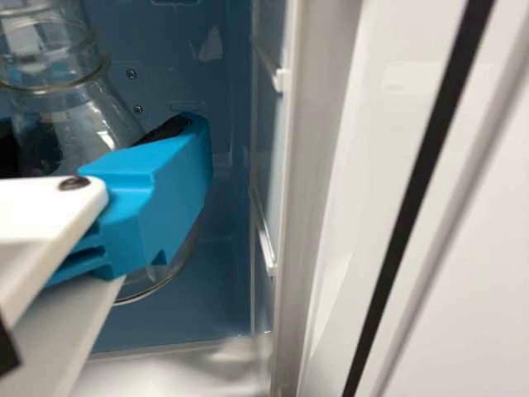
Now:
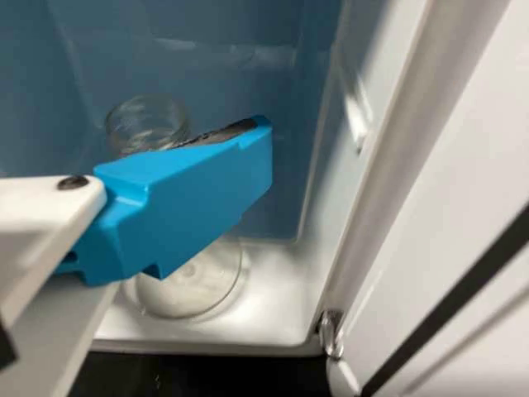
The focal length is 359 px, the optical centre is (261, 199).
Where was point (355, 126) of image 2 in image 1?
[267, 258]
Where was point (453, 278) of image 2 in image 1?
[347, 370]
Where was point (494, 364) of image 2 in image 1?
out of view
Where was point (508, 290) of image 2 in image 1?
[376, 377]
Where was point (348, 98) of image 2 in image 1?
[261, 234]
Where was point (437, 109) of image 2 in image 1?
[311, 253]
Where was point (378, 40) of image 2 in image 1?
[270, 203]
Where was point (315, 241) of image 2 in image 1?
[262, 339]
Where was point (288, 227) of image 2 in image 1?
[242, 324]
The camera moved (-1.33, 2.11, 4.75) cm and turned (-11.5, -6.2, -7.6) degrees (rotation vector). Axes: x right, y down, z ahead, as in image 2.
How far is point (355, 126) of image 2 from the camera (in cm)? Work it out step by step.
Same point in image 1: (267, 258)
Lens distortion: small
Without the rotation = (267, 258) rotated by (11.5, 6.2, 7.6) degrees = (303, 189)
Parallax in y = 189 - 126 = 63 px
Pixels from centre = 189 - 199 = -10 px
Depth = (focal length * move down - pixels from centre * move ahead) / parallax = (359 * 2.11 - (-10) * 4.75) / 63 = (757.49 - (-47.5)) / 63 = 804.99 / 63 = 12.8 cm
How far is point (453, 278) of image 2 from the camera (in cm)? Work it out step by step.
Same point in image 1: (347, 370)
Lens distortion: small
Without the rotation = (347, 370) rotated by (11.5, 6.2, 7.6) degrees = (363, 303)
Parallax in x = 363 - 453 = -90 px
Pixels from centre = 363 - 261 = 102 px
Depth = (focal length * move right - pixels from centre * move ahead) / parallax = (359 * (-1.33) - 102 * 4.75) / (-90) = (-477.47 - 484.5) / (-90) = -961.97 / (-90) = 10.7 cm
